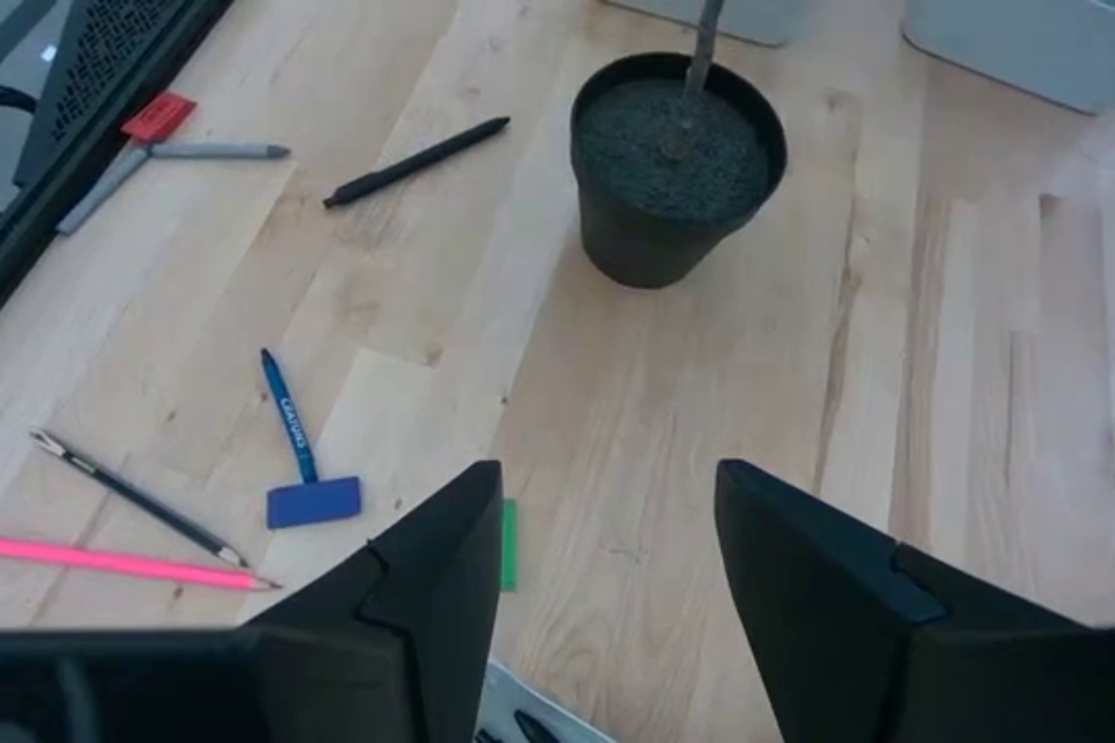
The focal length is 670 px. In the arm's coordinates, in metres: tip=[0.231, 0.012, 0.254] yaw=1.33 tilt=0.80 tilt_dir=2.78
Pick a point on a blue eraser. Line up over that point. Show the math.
Blue eraser: at (310, 502)
Spot straight below the gripper: (512, 631)
Gap right in the image ~ -0.111 m
Gap up in the image ~ 0.063 m
Image right, in the arm's axes = (cos(yaw), sin(yaw)) = (cos(1.33), sin(1.33)) = (0.238, 0.971)
Image up, in the arm's axes = (-sin(yaw), cos(yaw)) = (-0.971, 0.238)
Move = gap right * image right + gap up * image up = -0.111 * (0.238, 0.971) + 0.063 * (-0.971, 0.238) = (-0.088, -0.093) m
Target = tip + move = (0.231, 0.012) + (-0.088, -0.093) = (0.143, -0.081) m
Length of the move = sqrt((-0.088)**2 + (-0.093)**2) = 0.128 m
Already lined up (within 0.02 m)? 0.128 >= 0.02, so no
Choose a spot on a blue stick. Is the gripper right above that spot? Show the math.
Blue stick: at (296, 434)
Spot straight below the gripper: (512, 631)
Gap right in the image ~ -0.124 m
Gap up in the image ~ 0.100 m
Image right, in the arm's axes = (cos(yaw), sin(yaw)) = (cos(1.33), sin(1.33)) = (0.238, 0.971)
Image up, in the arm's axes = (-sin(yaw), cos(yaw)) = (-0.971, 0.238)
Move = gap right * image right + gap up * image up = -0.124 * (0.238, 0.971) + 0.100 * (-0.971, 0.238) = (-0.127, -0.097) m
Target = tip + move = (0.231, 0.012) + (-0.127, -0.097) = (0.104, -0.085) m
Length of the move = sqrt((-0.127)**2 + (-0.097)**2) = 0.160 m
Lined up (within 0.02 m)? 0.160 >= 0.02, so no
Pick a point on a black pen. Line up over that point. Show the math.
Black pen: at (62, 453)
Spot straight below the gripper: (512, 631)
Gap right in the image ~ -0.247 m
Gap up in the image ~ 0.086 m
Image right, in the arm's axes = (cos(yaw), sin(yaw)) = (cos(1.33), sin(1.33)) = (0.238, 0.971)
Image up, in the arm's axes = (-sin(yaw), cos(yaw)) = (-0.971, 0.238)
Move = gap right * image right + gap up * image up = -0.247 * (0.238, 0.971) + 0.086 * (-0.971, 0.238) = (-0.142, -0.219) m
Target = tip + move = (0.231, 0.012) + (-0.142, -0.219) = (0.089, -0.207) m
Length of the move = sqrt((-0.142)**2 + (-0.219)**2) = 0.261 m
Already lined up (within 0.02 m)? 0.261 >= 0.02, so no
